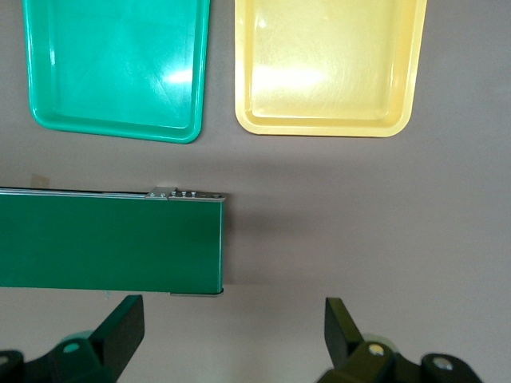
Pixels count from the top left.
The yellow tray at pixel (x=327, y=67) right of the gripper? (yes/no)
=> yes
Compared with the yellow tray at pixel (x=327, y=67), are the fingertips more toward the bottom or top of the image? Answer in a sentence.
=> The fingertips are closer to the bottom edge than the yellow tray at pixel (x=327, y=67).
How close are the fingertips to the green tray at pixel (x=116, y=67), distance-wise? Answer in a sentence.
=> Measured from the fingertips, the green tray at pixel (x=116, y=67) is 17.3 inches away.
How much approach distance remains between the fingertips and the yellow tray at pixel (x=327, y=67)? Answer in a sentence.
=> The forward offset of the yellow tray at pixel (x=327, y=67) from the gripper's fingertips along the gripper's axis is 13.0 inches.
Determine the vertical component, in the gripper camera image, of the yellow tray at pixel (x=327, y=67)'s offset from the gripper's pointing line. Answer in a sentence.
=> In the wrist camera image, the vertical offset of the yellow tray at pixel (x=327, y=67) from the gripper's pointing line is 8.4 inches up.
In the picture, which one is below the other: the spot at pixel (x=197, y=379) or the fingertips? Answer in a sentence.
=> In the picture, the spot at pixel (x=197, y=379) is below the fingertips.
